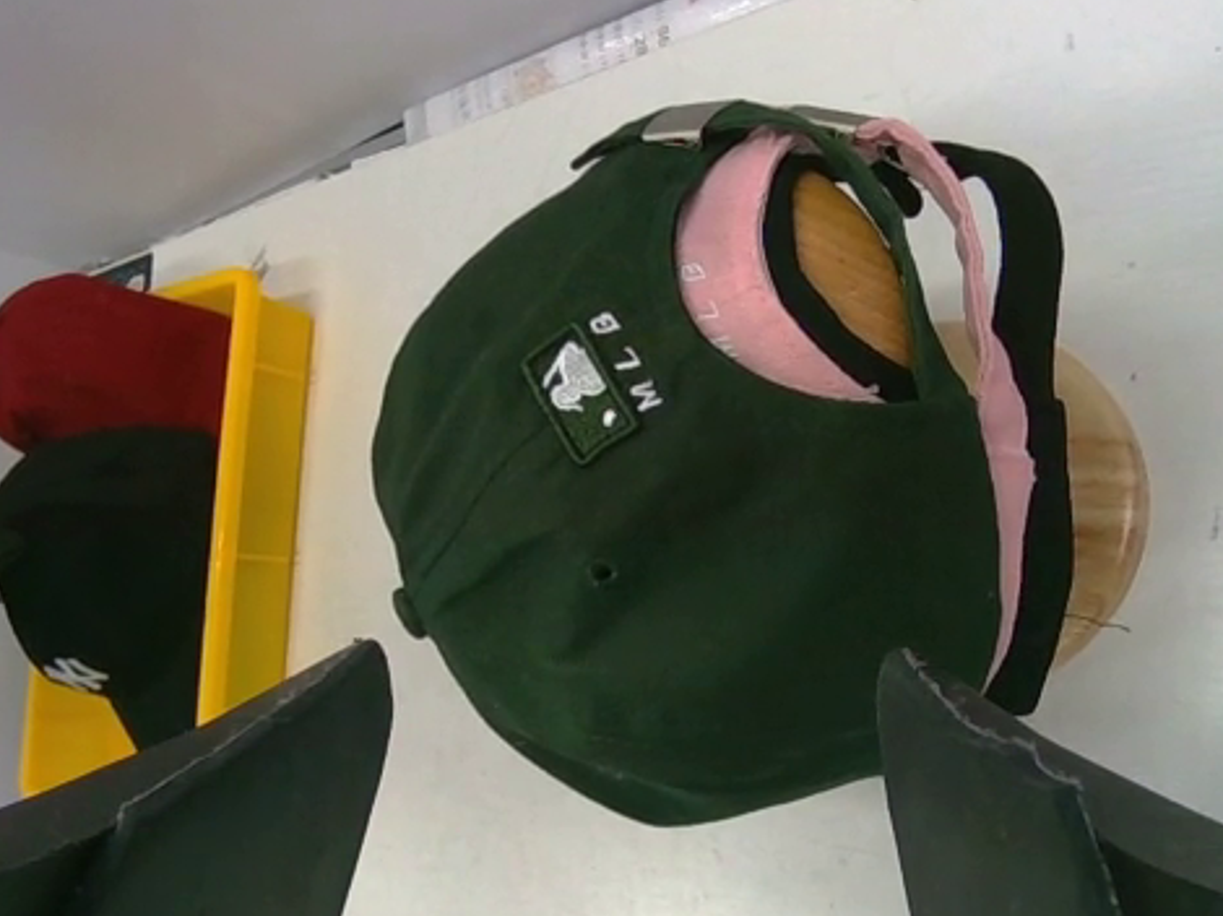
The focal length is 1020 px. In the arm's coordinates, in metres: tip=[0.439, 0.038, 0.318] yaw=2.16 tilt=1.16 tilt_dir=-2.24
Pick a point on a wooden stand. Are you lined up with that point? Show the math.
Wooden stand: pixel (844, 261)
Where the gripper would land if lowered straight down: (1104, 710)
Gap right in the picture ≈ -0.001 m
Gap up in the picture ≈ 0.096 m
Picture right, in the arm's axes = (cos(yaw), sin(yaw)) = (cos(2.16), sin(2.16)) = (-0.556, 0.831)
Picture up, in the arm's axes = (-sin(yaw), cos(yaw)) = (-0.831, -0.556)
Move = gap right × picture right + gap up × picture up = -0.001 × (-0.556, 0.831) + 0.096 × (-0.831, -0.556) = (-0.079, -0.054) m
Target = tip + move = (0.439, 0.038) + (-0.079, -0.054) = (0.360, -0.016) m
Distance to move = √((-0.079)² + (-0.054)²) = 0.096 m
Lined up (within 0.02 m)? 0.096 ≥ 0.02, so no
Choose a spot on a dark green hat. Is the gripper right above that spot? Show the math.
Dark green hat: pixel (664, 555)
Where the gripper would land if lowered straight down: (1104, 710)
Gap right in the picture ≈ -0.035 m
Gap up in the picture ≈ 0.028 m
Picture right, in the arm's axes = (cos(yaw), sin(yaw)) = (cos(2.16), sin(2.16)) = (-0.556, 0.831)
Picture up, in the arm's axes = (-sin(yaw), cos(yaw)) = (-0.831, -0.556)
Move = gap right × picture right + gap up × picture up = -0.035 × (-0.556, 0.831) + 0.028 × (-0.831, -0.556) = (-0.004, -0.045) m
Target = tip + move = (0.439, 0.038) + (-0.004, -0.045) = (0.435, -0.007) m
Distance to move = √((-0.004)² + (-0.045)²) = 0.045 m
Lined up (within 0.02 m)? 0.045 ≥ 0.02, so no
